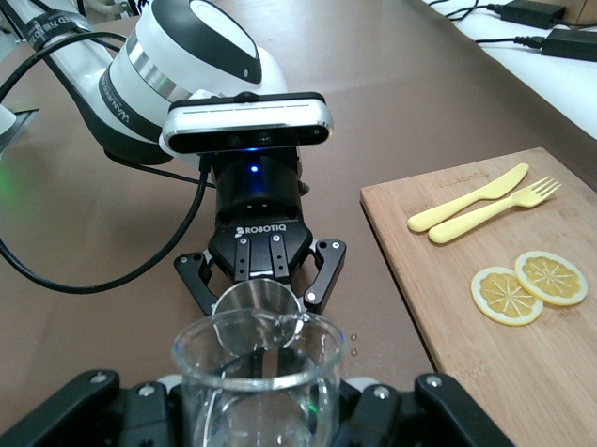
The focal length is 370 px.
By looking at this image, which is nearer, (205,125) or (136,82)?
(205,125)

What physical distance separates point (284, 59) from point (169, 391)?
783mm

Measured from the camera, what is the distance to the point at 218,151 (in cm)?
27.4

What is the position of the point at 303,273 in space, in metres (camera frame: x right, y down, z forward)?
(0.005, 0.054, 0.388)

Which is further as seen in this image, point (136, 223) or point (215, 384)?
point (136, 223)

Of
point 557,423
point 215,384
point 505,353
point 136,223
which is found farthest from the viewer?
point 136,223

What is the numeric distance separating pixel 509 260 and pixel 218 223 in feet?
0.896

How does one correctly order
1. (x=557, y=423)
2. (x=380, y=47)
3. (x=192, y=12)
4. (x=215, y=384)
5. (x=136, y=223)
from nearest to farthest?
(x=215, y=384), (x=557, y=423), (x=192, y=12), (x=136, y=223), (x=380, y=47)

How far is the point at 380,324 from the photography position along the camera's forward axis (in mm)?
340

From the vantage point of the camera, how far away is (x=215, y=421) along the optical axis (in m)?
0.092

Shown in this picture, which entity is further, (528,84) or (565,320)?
(528,84)

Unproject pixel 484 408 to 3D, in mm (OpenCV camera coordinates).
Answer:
(137, 136, 264)

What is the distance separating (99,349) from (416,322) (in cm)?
31.4

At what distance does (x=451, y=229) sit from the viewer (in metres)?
0.371

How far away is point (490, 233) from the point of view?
0.370 metres

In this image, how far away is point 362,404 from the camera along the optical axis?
104 mm

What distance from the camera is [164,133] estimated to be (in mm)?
255

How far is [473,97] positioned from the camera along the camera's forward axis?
578mm

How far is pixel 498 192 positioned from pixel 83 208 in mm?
552

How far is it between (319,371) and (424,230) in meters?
0.304

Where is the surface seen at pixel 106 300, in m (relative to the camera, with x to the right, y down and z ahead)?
(-0.215, 0.087, 0.407)

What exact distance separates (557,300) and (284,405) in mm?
303

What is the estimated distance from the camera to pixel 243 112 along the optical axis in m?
0.257
